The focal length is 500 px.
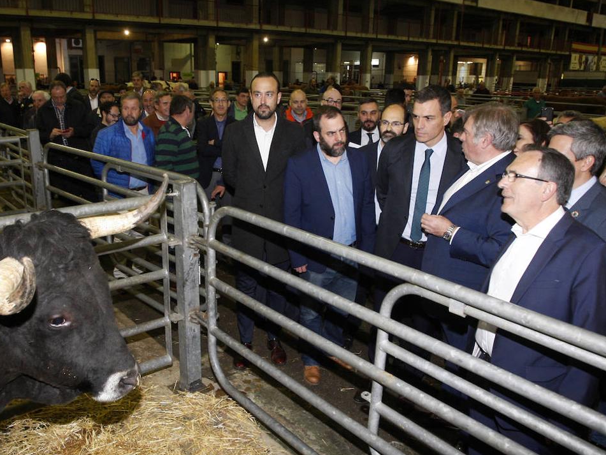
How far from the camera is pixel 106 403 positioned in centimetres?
343

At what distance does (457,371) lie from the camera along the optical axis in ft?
12.0

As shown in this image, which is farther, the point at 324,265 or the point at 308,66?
the point at 308,66

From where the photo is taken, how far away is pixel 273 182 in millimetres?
4377

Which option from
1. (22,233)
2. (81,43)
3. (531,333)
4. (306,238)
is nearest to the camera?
(531,333)

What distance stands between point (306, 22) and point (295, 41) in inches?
114

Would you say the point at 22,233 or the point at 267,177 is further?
the point at 267,177

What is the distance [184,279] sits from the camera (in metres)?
3.52

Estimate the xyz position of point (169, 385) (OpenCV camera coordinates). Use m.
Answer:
(-1.03, 1.21, 3.76)

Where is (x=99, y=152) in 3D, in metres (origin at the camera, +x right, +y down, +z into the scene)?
(-2.34, -0.86, 5.57)

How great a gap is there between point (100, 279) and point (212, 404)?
155cm

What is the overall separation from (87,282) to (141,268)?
131 inches

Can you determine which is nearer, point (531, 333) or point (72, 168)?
point (531, 333)

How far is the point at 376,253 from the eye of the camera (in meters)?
4.04

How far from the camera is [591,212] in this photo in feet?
11.1

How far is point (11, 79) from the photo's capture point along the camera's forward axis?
1569 centimetres

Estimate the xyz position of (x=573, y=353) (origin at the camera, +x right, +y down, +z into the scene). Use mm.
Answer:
(888, 417, 1757)

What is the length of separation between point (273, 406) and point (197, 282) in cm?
108

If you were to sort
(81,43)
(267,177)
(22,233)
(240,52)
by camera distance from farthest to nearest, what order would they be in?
(240,52) → (81,43) → (267,177) → (22,233)

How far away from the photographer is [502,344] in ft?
8.11

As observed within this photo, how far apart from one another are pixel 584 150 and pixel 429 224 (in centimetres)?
120

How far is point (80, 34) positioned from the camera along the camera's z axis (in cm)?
2832

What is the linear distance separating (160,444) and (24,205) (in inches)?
207
